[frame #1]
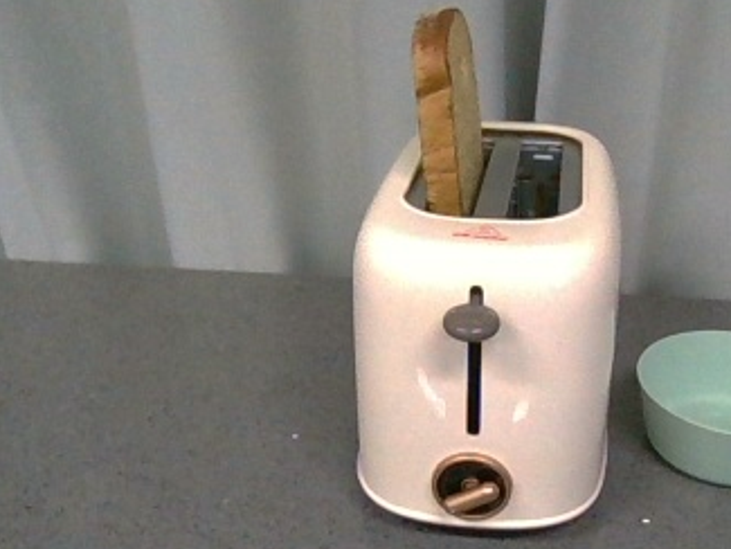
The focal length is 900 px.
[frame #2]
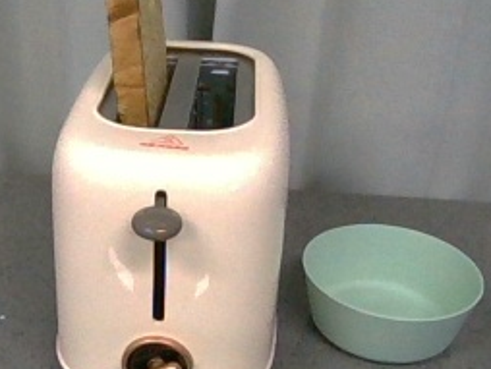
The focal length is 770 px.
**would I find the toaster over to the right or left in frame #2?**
left

